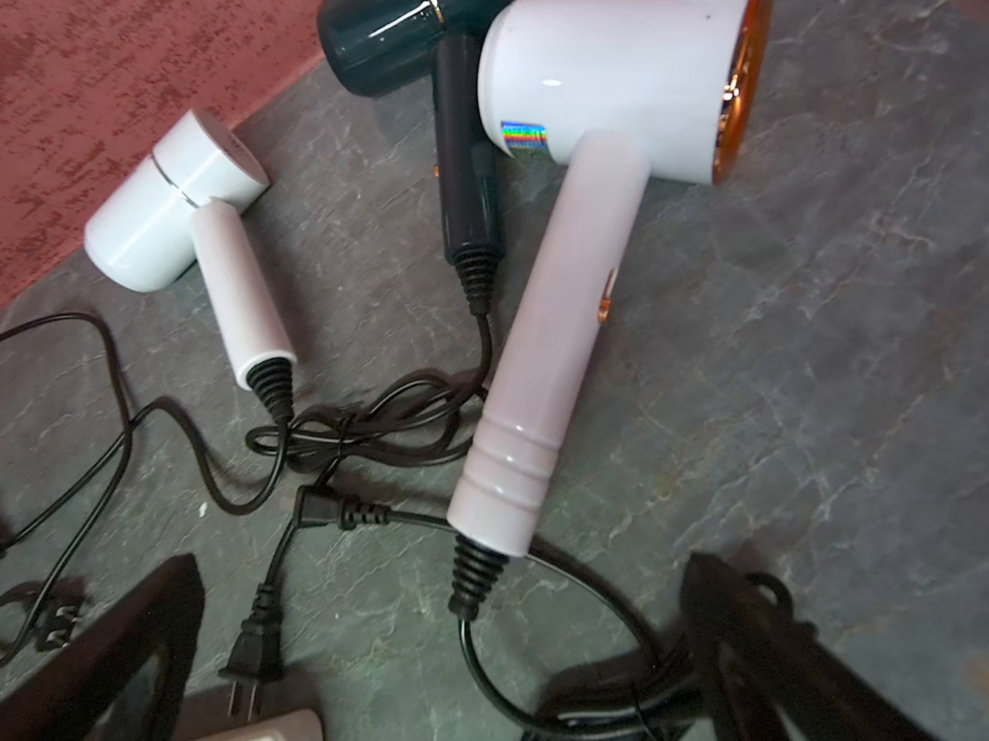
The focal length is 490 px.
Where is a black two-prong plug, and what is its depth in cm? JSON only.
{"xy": [253, 667], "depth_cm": 23.4}
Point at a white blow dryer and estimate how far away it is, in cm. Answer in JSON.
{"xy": [618, 72], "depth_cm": 19.3}
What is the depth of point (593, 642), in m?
0.193
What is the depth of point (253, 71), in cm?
41.2
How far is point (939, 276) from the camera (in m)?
0.185
